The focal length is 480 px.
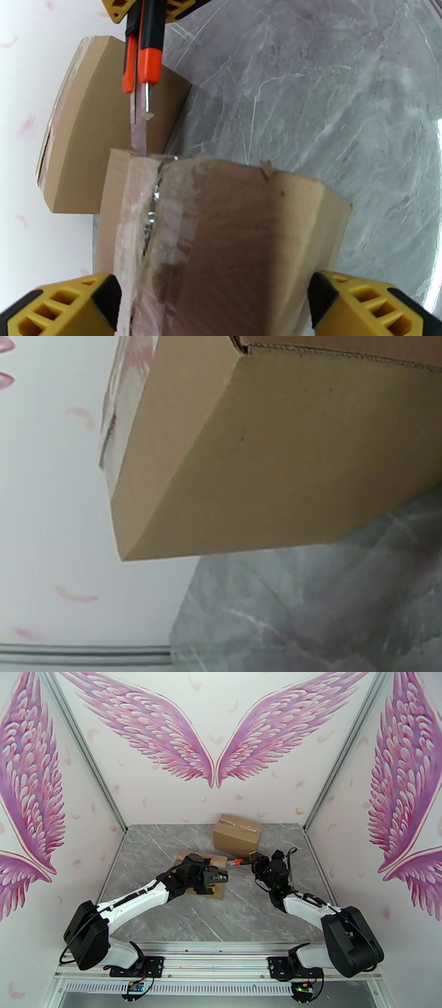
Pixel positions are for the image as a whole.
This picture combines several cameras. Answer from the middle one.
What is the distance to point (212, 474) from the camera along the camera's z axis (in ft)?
0.625

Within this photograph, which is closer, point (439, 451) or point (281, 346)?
point (281, 346)

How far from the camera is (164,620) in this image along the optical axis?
2.738 ft

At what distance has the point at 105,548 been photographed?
66.2 cm

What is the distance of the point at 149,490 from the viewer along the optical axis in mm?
222

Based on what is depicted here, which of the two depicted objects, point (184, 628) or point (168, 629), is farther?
point (168, 629)

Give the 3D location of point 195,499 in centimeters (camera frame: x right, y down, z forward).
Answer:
(-1.1, -0.2, 21.6)

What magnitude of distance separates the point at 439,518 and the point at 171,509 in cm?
15.3

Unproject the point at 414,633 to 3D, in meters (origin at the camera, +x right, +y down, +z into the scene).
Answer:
(0.120, 0.078, 0.269)

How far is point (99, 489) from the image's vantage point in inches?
22.73

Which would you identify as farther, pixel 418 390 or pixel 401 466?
pixel 401 466

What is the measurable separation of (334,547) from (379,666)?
0.103 metres

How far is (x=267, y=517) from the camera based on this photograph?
0.264 m

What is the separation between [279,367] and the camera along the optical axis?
127 millimetres

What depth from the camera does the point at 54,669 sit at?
0.837 metres

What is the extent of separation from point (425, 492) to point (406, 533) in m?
0.031

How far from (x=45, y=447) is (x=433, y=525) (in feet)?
1.369
